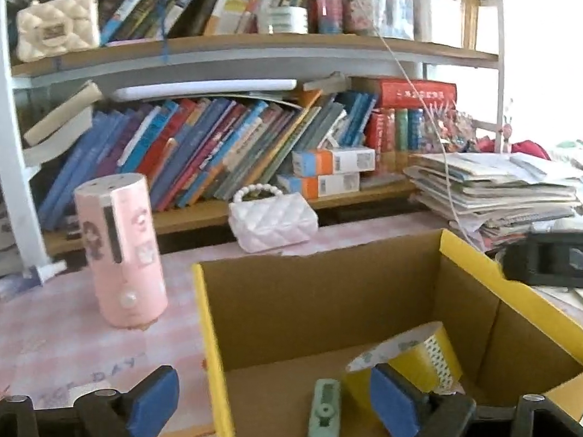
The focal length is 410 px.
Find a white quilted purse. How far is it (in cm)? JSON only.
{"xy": [272, 219], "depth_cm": 60.0}
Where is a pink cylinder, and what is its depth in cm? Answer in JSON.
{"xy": [124, 247], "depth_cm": 40.1}
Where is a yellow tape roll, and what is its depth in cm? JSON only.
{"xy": [417, 356], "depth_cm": 26.8}
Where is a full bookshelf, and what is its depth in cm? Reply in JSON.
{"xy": [253, 55], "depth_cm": 65.8}
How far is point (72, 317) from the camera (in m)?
0.47
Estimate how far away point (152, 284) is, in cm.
44.5
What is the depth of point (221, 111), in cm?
64.4
